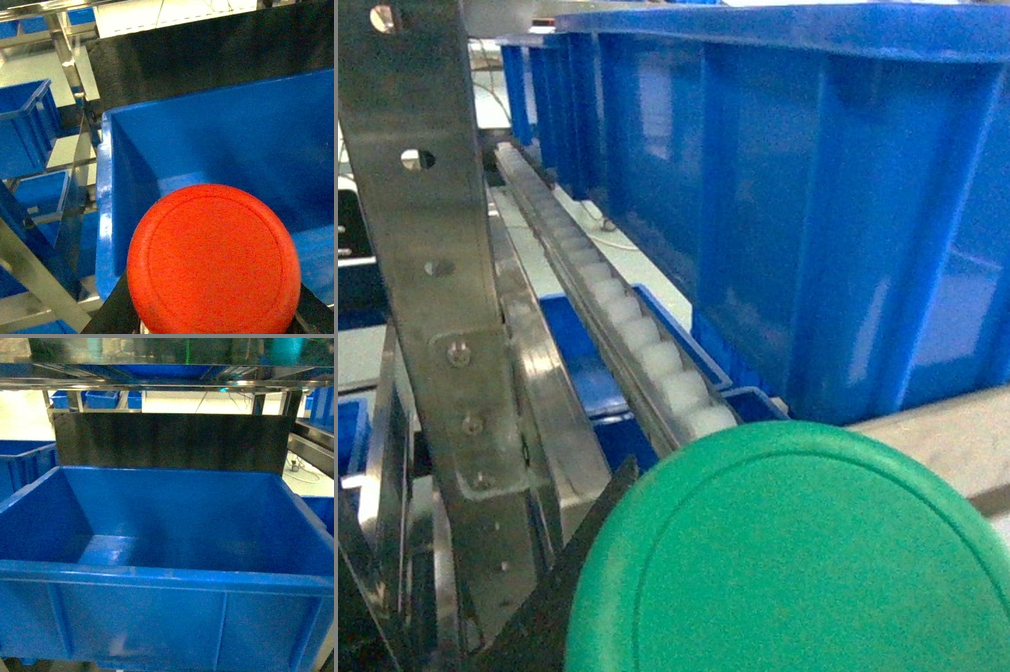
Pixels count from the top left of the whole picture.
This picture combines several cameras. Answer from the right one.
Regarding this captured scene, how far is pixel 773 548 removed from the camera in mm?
68

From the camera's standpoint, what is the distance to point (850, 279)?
210 mm

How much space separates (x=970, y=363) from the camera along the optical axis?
0.253m

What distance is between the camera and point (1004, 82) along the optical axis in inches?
7.01

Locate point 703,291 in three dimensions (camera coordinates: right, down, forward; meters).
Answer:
(0.017, -0.026, 0.330)

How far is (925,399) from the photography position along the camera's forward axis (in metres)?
0.250

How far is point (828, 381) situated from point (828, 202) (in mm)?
72

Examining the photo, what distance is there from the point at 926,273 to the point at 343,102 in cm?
22.7

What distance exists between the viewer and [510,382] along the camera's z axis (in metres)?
0.305

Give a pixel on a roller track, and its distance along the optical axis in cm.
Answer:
(633, 338), 36.0 cm

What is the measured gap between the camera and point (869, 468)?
0.240ft

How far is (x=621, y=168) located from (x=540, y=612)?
0.437 meters

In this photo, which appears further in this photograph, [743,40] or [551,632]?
[743,40]

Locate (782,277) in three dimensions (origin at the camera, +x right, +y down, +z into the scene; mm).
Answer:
(48, -26, 254)

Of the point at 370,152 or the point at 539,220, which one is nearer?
the point at 370,152

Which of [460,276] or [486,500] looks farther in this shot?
[486,500]

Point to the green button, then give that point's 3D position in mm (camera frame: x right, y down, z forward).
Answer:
[807,558], at (16, 27, 68)

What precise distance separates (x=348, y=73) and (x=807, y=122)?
0.556ft

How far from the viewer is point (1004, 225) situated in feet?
0.715
